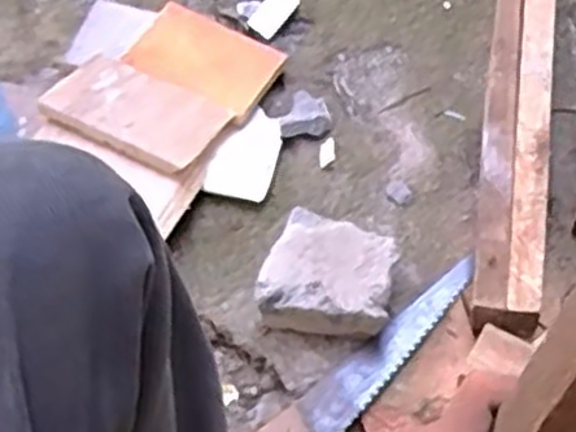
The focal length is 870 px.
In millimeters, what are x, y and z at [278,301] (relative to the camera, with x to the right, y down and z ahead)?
(-8, 86, 884)

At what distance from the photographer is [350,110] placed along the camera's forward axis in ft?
3.56

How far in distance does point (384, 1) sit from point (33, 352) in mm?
883

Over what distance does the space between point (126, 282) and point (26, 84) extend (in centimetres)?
76.6

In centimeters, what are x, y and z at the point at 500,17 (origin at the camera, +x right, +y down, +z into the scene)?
(27.0, -25.5, 107.8)

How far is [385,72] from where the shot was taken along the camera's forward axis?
1126 millimetres

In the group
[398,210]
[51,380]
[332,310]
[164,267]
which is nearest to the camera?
[51,380]

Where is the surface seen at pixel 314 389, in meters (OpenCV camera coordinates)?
(0.028, 0.175, 0.884)

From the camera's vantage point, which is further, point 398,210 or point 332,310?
point 398,210

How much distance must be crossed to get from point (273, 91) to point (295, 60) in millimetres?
65

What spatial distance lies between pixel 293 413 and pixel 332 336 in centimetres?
9.7

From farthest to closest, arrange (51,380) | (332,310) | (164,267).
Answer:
(332,310) > (164,267) > (51,380)

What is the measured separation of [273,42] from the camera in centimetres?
113.4

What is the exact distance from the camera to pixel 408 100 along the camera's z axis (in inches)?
43.07

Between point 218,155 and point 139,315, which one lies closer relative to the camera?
point 139,315

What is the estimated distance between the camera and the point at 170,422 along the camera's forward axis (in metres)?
0.52

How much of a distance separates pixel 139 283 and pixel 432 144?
0.67 meters

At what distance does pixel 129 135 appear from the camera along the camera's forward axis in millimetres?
1005

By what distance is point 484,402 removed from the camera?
345 mm

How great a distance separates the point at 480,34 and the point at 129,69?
44.9 centimetres

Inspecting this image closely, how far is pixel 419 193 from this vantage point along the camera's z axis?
1.01 meters

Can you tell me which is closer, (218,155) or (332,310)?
(332,310)

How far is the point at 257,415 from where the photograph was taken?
36.54 inches
